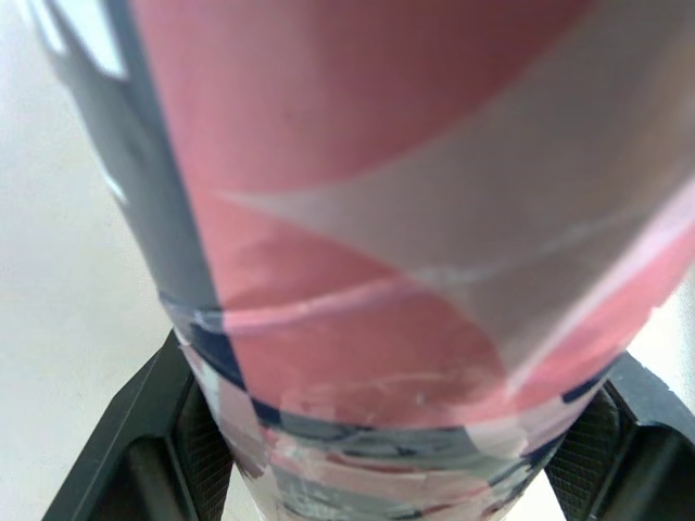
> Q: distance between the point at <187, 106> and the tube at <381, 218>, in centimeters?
2.3 cm
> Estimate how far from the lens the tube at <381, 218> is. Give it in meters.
0.044 m
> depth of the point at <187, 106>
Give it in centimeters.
4.2 cm
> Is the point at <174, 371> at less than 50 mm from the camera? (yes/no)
no
